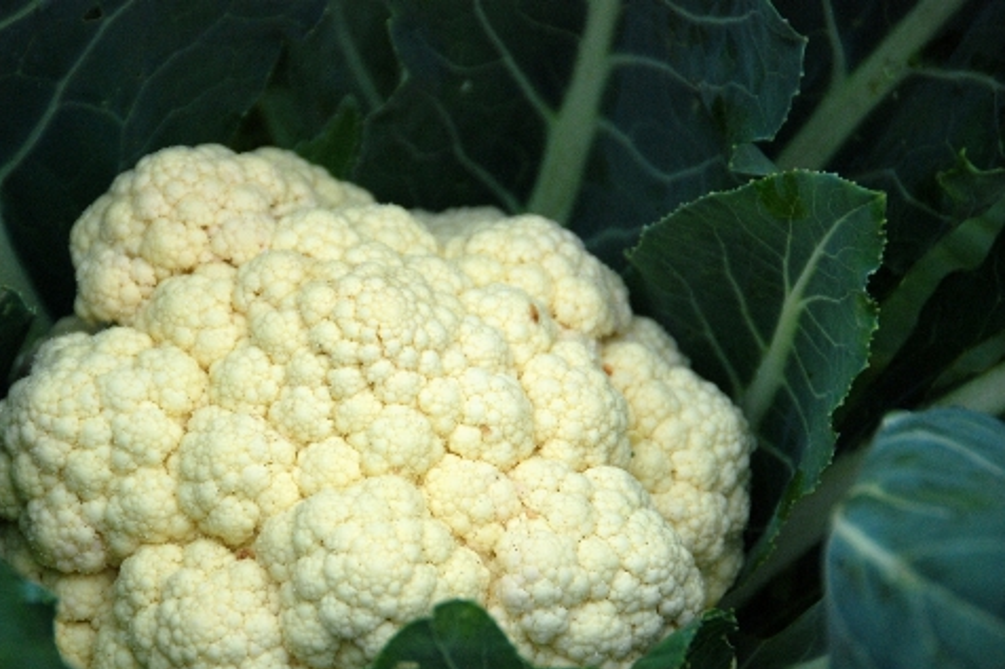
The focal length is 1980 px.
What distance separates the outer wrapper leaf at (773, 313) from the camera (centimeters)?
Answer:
45.6cm
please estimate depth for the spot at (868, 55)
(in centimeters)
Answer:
48.9cm
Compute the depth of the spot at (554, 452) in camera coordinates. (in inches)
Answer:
17.1in
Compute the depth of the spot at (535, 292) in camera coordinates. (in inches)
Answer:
18.3in
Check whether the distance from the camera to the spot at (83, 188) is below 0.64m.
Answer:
yes
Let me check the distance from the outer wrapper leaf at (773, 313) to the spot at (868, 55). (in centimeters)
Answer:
7.9cm
